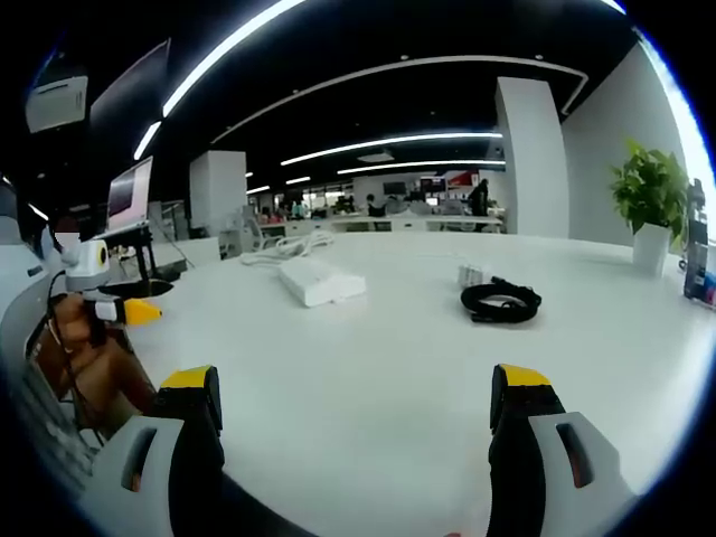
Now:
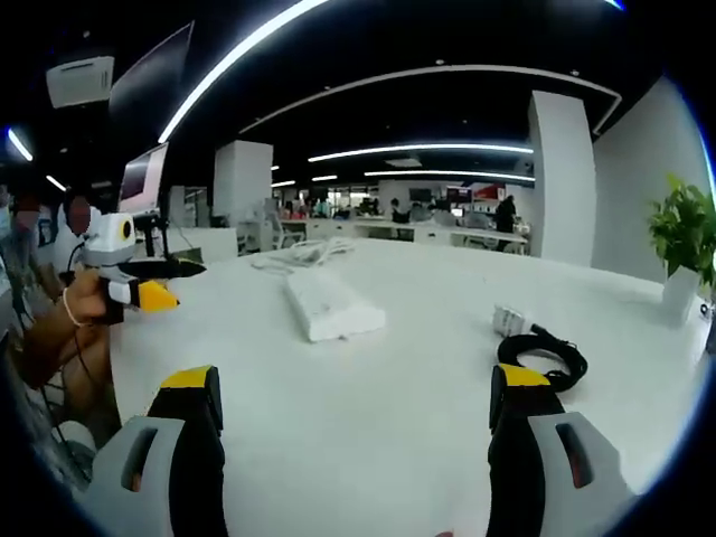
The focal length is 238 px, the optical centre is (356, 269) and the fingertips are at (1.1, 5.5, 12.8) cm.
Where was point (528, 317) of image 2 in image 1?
[486, 270]
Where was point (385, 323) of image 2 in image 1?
[366, 289]
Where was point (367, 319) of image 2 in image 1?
[352, 285]
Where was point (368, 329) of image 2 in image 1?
[354, 293]
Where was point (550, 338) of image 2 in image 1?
[509, 285]
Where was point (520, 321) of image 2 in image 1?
[480, 274]
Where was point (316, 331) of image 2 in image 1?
[310, 298]
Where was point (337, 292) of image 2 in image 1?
[324, 269]
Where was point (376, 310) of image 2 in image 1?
[359, 278]
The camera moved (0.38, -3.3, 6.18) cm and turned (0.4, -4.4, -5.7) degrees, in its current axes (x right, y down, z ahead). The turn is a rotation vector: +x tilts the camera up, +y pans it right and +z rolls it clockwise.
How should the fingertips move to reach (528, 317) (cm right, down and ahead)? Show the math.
In image 1: (486, 270)
Lens distortion: too large to triangulate
Depth ~ 22.2 cm
Right of the camera ~ 20.3 cm
Down from the camera ~ 5.6 cm
From the fingertips = (right, down, depth) - fingertips = (20.3, 5.6, 22.2) - (1.1, 5.5, 12.8) = (19.2, 0.1, 9.4) cm
Between the fingers? no
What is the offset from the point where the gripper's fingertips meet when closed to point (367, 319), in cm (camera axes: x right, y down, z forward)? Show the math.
In image 1: (352, 285)
Lens distortion: small
With the camera's turn undone = (352, 285) rotated by (-0.4, 4.4, 5.7) degrees = (369, 287)
Parallax in y = 287 - 319 = -32 px
Pixels from centre = 287 - 269 = 18 px
Depth = (focal length * move down - pixels from centre * move ahead) / parallax = (238 * (-3.3) - 18 * 6.18) / (-32) = (-785.4 - 111.24) / (-32) = -896.64 / (-32) = 28.0 cm
Right of the camera = (x - centre x) * depth / focal length = (367 - 356) * 28.0 / 238 = 1.3 cm
Down from the camera = (y - centre y) * depth / focal length = (319 - 269) * 28.0 / 238 = 5.9 cm
From the fingertips = (right, down, depth) - fingertips = (1.3, 5.9, 28.0) - (1.1, 5.5, 12.8) = (0.2, 0.4, 15.2) cm
Between the fingers? no
